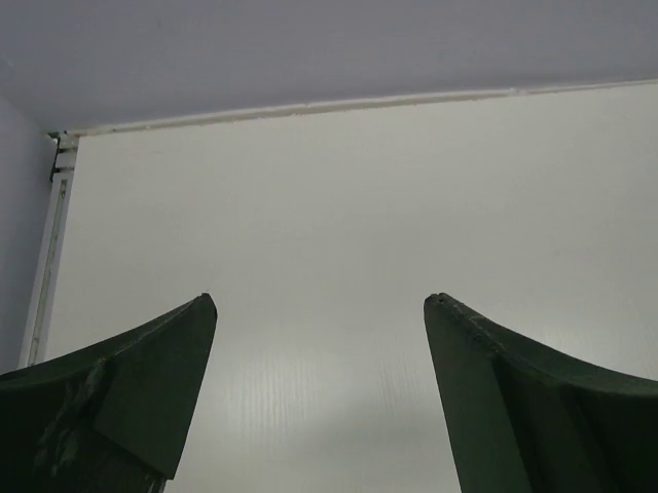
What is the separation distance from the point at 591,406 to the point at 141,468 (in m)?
0.10

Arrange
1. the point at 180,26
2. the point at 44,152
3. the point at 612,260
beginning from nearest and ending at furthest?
the point at 180,26, the point at 612,260, the point at 44,152

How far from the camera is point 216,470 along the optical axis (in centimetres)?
37.1

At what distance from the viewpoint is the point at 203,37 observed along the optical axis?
417 millimetres

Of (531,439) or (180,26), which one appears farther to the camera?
(180,26)

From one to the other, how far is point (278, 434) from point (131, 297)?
0.21m

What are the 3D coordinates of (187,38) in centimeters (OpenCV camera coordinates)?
(-15.1, -22.3, 41.7)

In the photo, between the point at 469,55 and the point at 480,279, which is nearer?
the point at 480,279

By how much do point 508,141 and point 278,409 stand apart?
0.41 meters

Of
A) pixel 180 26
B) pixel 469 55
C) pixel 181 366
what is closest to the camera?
pixel 181 366

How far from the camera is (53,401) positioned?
0.07m

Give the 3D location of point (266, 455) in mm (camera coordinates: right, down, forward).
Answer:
(-61, 191, 375)

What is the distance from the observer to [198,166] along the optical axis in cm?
49.2

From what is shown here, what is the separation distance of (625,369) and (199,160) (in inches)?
20.35

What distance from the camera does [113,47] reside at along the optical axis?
0.42 meters

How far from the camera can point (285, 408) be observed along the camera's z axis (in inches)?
15.32

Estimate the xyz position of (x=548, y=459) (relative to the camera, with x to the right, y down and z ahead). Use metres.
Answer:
(0.040, 0.038, 0.073)

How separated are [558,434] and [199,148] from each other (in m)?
0.51

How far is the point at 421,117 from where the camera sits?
508 millimetres

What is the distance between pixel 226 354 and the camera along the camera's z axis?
40.9cm

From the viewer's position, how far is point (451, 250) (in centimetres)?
44.3

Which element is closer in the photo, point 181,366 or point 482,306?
point 181,366

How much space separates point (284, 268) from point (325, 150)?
0.521ft
